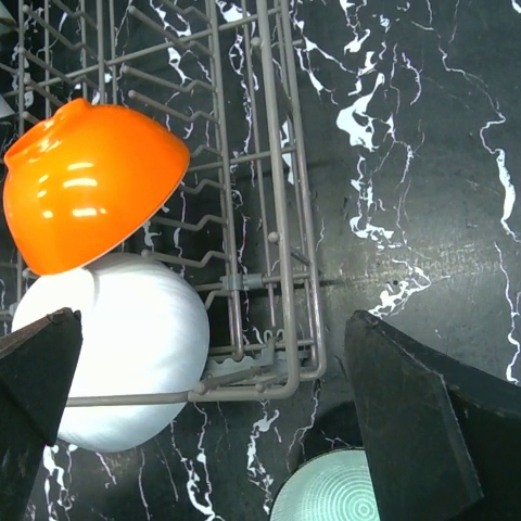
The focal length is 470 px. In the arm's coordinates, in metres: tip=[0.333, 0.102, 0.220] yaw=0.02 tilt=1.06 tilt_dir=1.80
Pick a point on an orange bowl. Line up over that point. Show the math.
Orange bowl: at (97, 163)
Where the gripper would land: (315, 327)
Gap right in the picture ≈ -0.082 m
Gap up in the picture ≈ 0.083 m
Picture right, in the arm's axes = (cos(yaw), sin(yaw)) = (cos(0.02), sin(0.02)) = (1.000, 0.020)
Picture up, in the arm's axes = (-sin(yaw), cos(yaw)) = (-0.020, 1.000)
Move = gap right × picture right + gap up × picture up = -0.082 × (1.000, 0.020) + 0.083 × (-0.020, 1.000) = (-0.084, 0.081) m
Target = tip + move = (0.333, 0.102) + (-0.084, 0.081) = (0.249, 0.183) m
Length of the move = √((-0.084)² + 0.081²) = 0.117 m
Lined up to begin with (within 0.02 m)? 0.117 ≥ 0.02, so no
